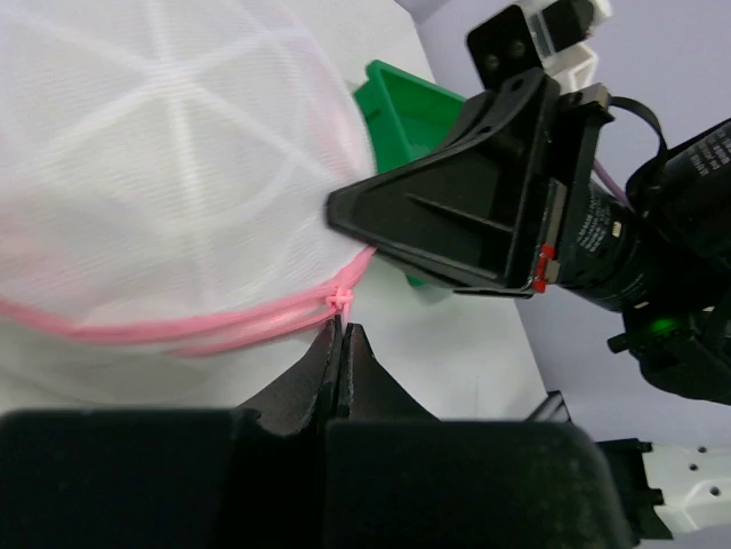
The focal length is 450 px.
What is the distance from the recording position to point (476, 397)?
51.7cm

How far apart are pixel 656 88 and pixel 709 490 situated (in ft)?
1.753

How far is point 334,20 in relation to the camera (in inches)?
21.82

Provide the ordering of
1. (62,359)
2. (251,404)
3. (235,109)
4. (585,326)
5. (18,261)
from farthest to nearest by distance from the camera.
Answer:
(585,326), (62,359), (235,109), (18,261), (251,404)

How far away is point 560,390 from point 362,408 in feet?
2.469

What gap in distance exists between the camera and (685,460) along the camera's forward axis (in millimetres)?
381

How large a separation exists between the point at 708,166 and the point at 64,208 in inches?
9.93

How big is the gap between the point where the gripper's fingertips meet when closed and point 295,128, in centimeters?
7.4

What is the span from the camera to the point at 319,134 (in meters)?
0.167

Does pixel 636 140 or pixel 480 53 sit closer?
pixel 480 53

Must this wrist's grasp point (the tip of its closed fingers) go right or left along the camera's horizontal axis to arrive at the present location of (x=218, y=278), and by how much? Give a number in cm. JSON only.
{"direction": "left", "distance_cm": 3.8}

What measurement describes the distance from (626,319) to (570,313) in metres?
0.485

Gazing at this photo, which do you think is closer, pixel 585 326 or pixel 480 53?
pixel 480 53

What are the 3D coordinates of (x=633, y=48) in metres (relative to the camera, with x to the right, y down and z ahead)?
(0.392, -0.332, 0.642)

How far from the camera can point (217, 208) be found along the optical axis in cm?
13.6

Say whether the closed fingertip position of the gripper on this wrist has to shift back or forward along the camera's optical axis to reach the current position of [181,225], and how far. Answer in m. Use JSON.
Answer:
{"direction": "back", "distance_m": 0.020}

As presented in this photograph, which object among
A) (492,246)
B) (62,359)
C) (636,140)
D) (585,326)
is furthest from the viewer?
(585,326)

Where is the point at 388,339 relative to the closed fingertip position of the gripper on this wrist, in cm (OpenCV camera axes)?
(2.9, 4.0, 27.2)

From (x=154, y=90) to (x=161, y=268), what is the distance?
0.051 meters

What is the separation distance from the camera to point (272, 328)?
14.1 cm

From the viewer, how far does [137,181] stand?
4.82 inches

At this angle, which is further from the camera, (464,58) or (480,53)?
(464,58)

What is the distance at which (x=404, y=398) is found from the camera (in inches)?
3.32

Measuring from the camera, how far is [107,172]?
119mm

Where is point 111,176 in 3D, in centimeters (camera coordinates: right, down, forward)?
(-6.8, -2.7, 11.9)

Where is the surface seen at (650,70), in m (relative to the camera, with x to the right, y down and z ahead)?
(0.410, -0.296, 0.632)

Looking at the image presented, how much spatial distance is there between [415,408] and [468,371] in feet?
1.531
